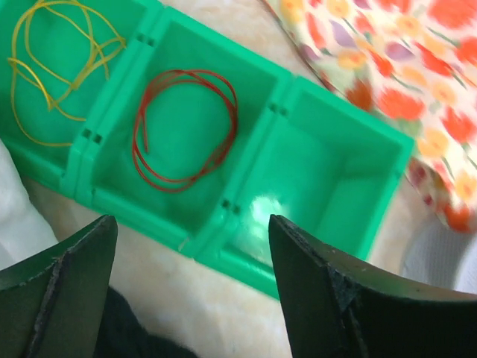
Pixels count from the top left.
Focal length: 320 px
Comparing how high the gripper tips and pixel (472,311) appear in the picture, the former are higher.
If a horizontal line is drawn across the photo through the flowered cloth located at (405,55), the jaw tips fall below it.
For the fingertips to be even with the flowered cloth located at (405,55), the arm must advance 231 mm.
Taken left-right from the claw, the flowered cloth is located 221 mm to the right.
